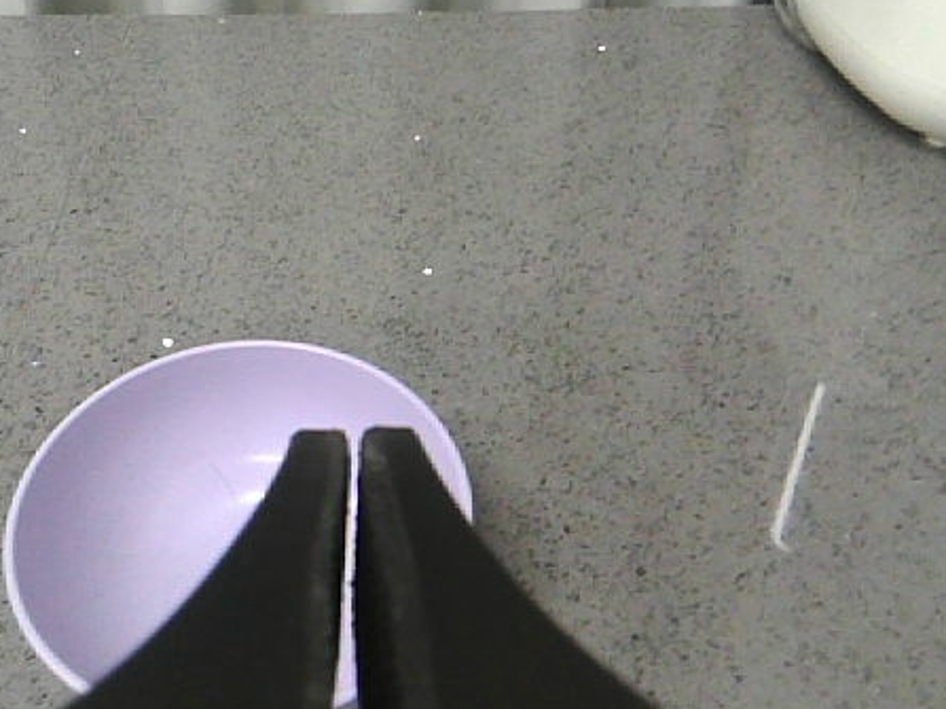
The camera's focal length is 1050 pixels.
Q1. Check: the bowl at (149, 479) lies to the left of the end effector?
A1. yes

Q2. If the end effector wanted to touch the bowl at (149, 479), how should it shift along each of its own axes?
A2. 0.066 m to the left, 0.127 m down, 0.196 m forward

